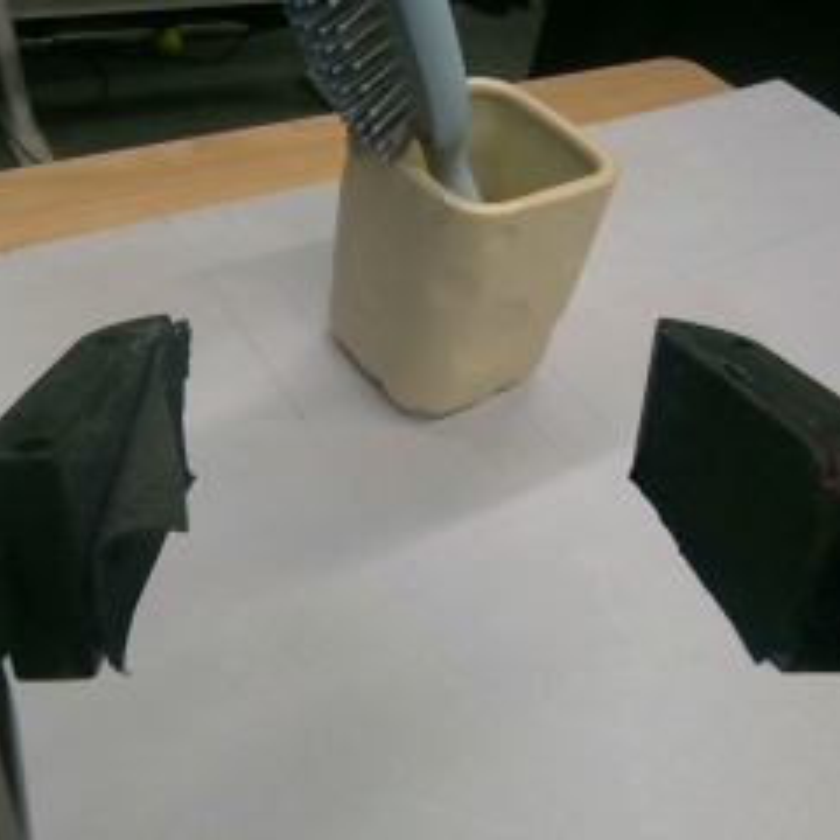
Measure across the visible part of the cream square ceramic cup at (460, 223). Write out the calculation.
Real size: about 13.0 cm
Opposite edges: (389, 389), (517, 90)
Size in pixels = sqrt((517 - 389)^2 + (389 - 90)^2) = 325 px
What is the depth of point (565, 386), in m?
0.354
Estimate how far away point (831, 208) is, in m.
0.499
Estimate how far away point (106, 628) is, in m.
0.082
